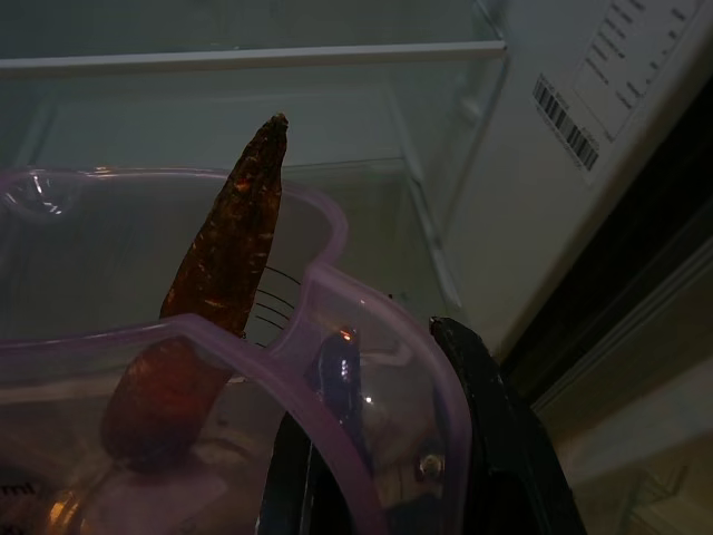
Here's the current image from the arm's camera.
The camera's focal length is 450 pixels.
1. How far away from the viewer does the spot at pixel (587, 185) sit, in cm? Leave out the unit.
18.5
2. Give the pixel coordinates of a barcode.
(567, 124)
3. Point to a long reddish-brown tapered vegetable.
(223, 278)
